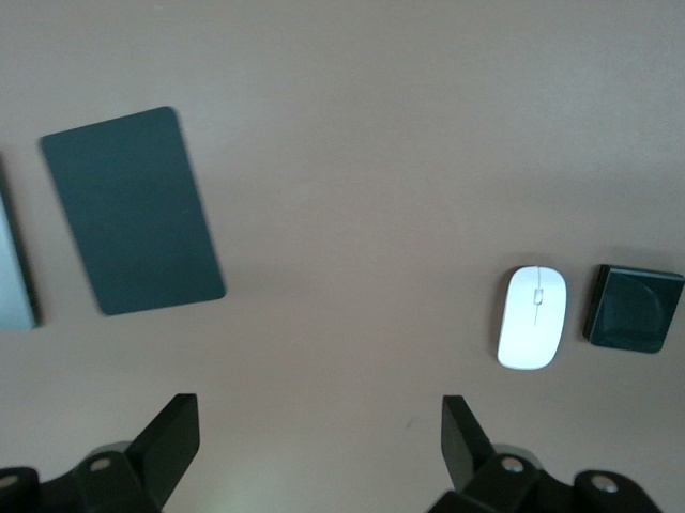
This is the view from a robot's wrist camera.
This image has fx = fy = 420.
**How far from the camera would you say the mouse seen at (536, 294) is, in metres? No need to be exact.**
about 0.41 m

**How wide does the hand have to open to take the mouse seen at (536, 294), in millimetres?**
about 59 mm

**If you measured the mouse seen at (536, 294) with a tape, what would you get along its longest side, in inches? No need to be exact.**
about 4 in

